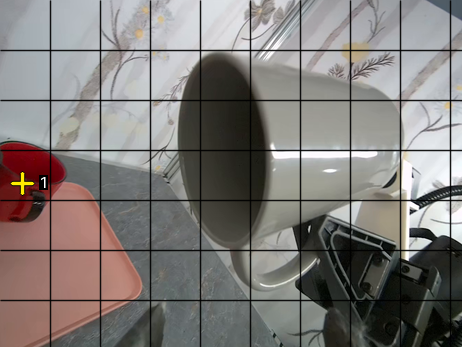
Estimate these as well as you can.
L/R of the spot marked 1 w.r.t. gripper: left
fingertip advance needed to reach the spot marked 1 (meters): 0.227
